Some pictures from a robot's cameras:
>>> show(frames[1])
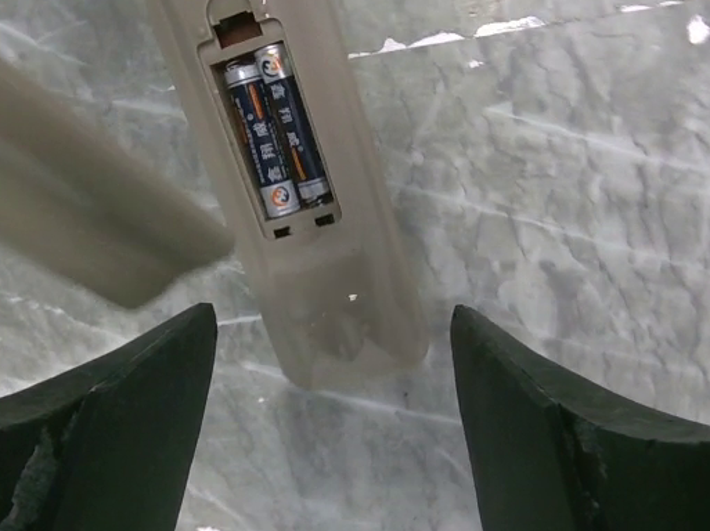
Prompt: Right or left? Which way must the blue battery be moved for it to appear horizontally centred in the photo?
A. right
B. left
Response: A

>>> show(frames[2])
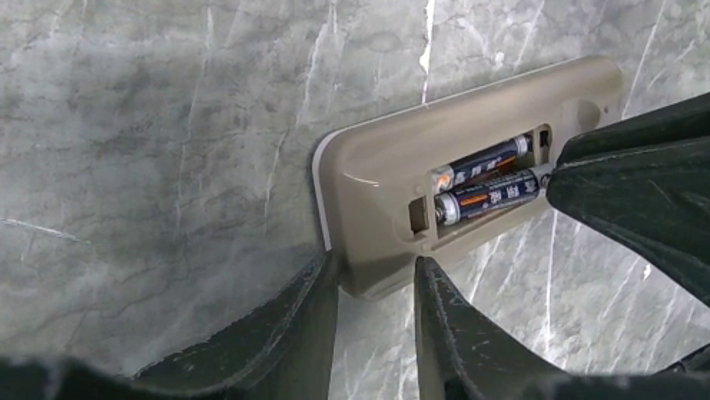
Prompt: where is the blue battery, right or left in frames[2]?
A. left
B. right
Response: B

